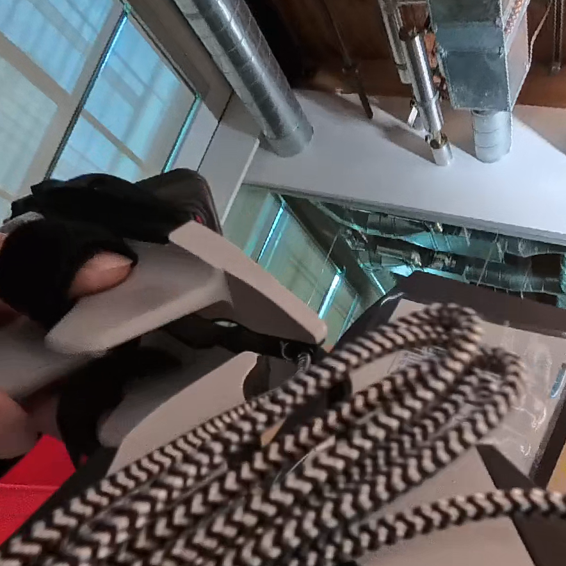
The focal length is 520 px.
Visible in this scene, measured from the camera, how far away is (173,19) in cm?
369.0

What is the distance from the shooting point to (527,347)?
22.15 inches

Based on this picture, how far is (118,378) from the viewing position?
6.81 inches

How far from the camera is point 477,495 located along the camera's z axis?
75mm

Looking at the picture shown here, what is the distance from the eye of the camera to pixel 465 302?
0.643 m

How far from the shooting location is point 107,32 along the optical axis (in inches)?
135.83

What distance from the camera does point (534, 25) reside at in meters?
3.050

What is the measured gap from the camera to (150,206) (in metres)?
0.167

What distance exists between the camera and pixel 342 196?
358.5 centimetres
